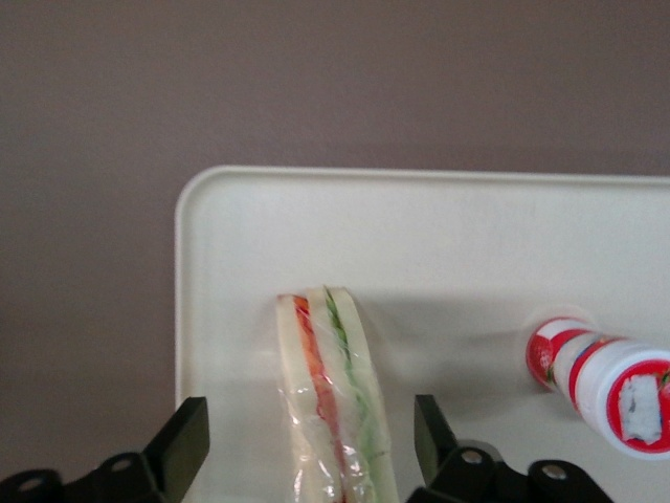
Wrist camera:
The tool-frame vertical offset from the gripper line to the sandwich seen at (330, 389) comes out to 24 millimeters down.
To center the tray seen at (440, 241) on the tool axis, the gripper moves 80 millimeters to the right and 45 millimeters up.
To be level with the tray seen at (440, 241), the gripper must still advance 111 millimeters.
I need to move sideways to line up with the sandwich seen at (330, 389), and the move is 8 millimeters to the right.
